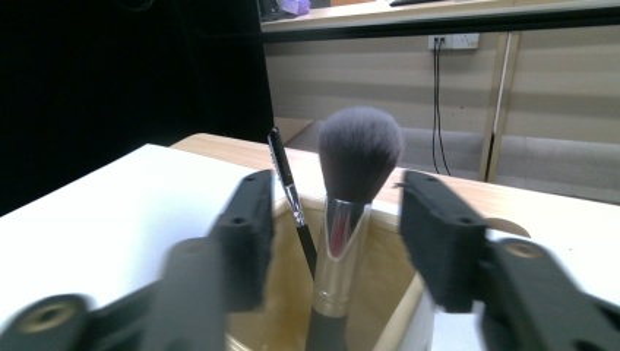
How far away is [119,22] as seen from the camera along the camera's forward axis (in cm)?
112.0

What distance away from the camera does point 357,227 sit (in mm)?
130

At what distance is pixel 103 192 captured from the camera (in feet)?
1.402

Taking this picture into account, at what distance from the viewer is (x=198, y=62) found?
4.348ft

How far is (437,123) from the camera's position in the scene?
52.51 inches

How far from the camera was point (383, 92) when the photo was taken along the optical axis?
1.379 m

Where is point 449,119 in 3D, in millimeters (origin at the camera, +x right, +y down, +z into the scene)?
(576, -227, 1302)

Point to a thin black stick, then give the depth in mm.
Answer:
(290, 192), 157 mm

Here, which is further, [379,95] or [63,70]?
[379,95]

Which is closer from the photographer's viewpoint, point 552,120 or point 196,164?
point 196,164

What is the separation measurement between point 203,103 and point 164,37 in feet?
0.945

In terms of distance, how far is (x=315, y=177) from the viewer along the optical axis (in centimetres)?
40.2

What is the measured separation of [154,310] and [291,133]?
5.570 feet

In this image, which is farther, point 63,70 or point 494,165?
point 494,165

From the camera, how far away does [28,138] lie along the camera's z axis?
0.854 m

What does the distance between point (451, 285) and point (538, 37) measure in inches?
50.47

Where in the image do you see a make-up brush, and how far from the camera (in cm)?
[358,154], 11.8 cm

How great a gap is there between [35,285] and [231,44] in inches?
44.29

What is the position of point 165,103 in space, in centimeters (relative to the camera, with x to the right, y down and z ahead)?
(-56.2, -27.9, 123.8)
